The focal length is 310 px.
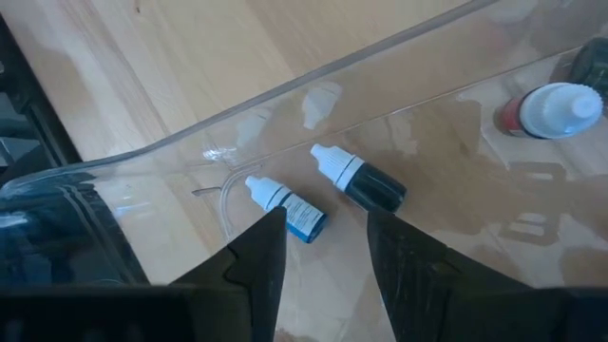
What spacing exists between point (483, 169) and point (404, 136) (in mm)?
38

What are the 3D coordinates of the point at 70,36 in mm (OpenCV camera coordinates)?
(-180, -103, 237)

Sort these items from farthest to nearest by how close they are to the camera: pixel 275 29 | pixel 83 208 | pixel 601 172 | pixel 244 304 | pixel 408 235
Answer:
pixel 83 208 > pixel 275 29 > pixel 601 172 > pixel 408 235 > pixel 244 304

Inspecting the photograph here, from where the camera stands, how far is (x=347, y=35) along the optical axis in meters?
0.155

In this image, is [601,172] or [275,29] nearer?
[601,172]

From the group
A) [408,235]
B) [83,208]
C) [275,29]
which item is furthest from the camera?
[83,208]

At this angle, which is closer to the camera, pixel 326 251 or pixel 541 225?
pixel 541 225

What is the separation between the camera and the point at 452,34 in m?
0.137

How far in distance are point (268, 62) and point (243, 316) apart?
148mm

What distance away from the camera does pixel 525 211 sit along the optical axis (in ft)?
0.439

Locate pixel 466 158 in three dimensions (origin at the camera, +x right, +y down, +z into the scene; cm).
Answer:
(7.5, -0.5, 14.1)

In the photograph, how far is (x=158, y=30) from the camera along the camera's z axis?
20.2 centimetres

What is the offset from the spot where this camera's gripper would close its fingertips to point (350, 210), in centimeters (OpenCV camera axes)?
(1.5, 0.3, 5.6)

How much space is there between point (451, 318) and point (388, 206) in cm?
7.6

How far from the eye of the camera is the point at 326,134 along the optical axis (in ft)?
0.544

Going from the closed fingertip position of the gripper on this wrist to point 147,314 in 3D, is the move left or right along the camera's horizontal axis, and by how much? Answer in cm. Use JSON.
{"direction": "left", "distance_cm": 2.8}

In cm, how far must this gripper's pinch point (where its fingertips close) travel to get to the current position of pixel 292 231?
4.8

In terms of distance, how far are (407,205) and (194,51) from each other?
0.156 meters

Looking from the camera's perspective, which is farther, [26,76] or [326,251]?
[26,76]

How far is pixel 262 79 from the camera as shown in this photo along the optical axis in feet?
0.579

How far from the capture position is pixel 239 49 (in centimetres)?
18.0

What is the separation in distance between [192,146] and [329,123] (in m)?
0.095

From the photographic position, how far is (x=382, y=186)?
0.445 feet

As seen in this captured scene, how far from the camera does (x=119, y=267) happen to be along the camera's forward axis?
0.238m

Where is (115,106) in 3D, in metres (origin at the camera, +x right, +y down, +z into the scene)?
(-0.139, -0.047, 0.227)

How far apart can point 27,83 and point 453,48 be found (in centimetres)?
32.3

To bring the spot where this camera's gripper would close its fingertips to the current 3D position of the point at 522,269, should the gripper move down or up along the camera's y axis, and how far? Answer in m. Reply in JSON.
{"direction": "down", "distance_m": 0.026}
